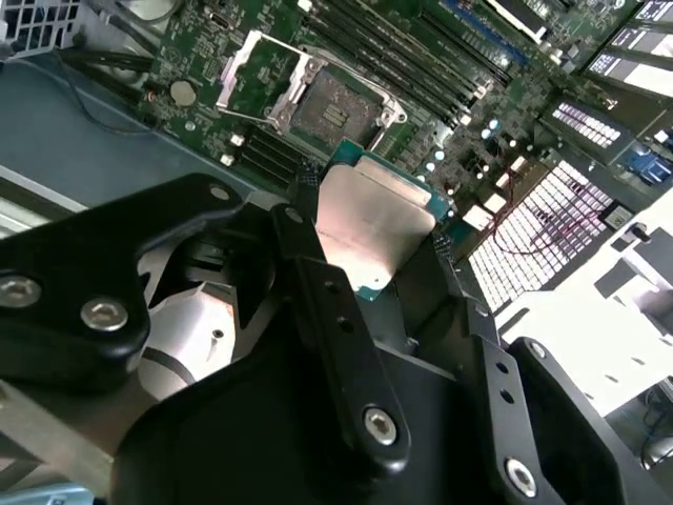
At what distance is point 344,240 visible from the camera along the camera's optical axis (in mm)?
148

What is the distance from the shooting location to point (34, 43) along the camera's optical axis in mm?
284

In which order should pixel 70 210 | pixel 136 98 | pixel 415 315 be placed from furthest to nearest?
pixel 136 98
pixel 70 210
pixel 415 315

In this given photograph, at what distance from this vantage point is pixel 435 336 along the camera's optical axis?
0.119m

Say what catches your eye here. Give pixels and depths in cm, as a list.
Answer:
- green board (463, 126): 34.7 cm
- cpu (375, 235): 14.7 cm

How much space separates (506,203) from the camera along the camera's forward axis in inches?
13.94

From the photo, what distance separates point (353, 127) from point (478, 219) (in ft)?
0.437

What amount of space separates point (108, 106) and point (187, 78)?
69 millimetres

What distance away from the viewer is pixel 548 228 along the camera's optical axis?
29.5 centimetres

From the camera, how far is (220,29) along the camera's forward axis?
0.312 m

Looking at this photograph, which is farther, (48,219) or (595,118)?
(595,118)

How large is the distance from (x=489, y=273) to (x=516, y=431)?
27.3cm

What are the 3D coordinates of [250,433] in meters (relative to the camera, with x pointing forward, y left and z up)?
(0.060, 0.012, -0.027)

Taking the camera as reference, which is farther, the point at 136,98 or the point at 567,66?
the point at 136,98

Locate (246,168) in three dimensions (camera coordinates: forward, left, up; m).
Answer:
(0.369, 0.078, 0.072)

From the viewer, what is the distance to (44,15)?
280mm

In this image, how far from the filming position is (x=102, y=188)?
0.276 m

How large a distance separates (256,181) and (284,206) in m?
0.274
